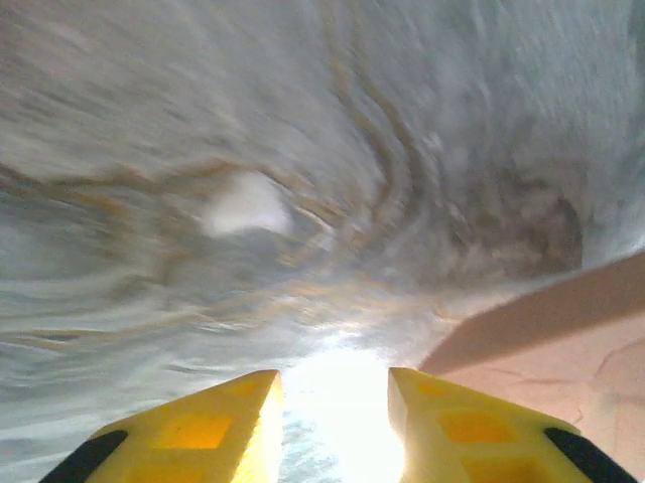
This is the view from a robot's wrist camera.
> Give me the range from the camera to the surface at (497, 53). (in millimeters)
about 107mm
> Please identify which of the surface at (83, 381) and the surface at (172, 65) is nearest the camera.
the surface at (172, 65)
> How far away does the surface at (155, 315) sit from the point where this was shot, in millimeters?
about 100mm
> distance camera the surface at (603, 42)
(in millimeters)
about 128mm
> Tell me the distance between the surface at (383, 141) and the surface at (83, 381). (in millimeters)
about 100mm
> What is the distance between the camera and the surface at (383, 141), in millimeters?
about 105mm
> depth from camera for the surface at (234, 200)
(in millimeters)
about 92mm
> How much distance lies between the surface at (155, 315) and the surface at (234, 200), point to point, in millimeters?
about 37mm
